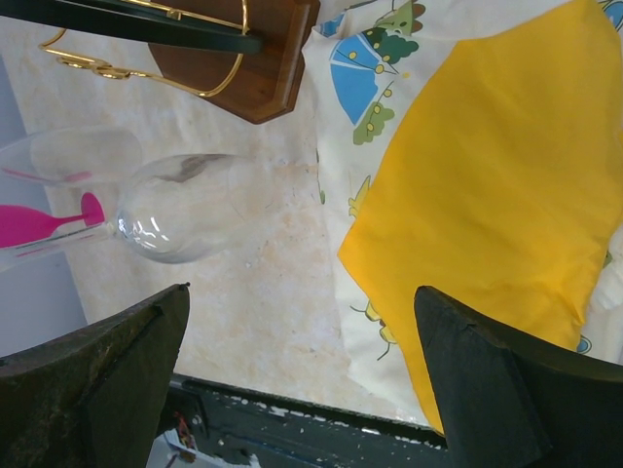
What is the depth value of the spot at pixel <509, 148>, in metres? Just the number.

0.207

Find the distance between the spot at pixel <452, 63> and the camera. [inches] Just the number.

8.8

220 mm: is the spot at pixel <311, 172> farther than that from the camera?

Yes.

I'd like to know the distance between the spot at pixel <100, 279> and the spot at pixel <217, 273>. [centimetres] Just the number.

32.5

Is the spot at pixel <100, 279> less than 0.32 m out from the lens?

No.

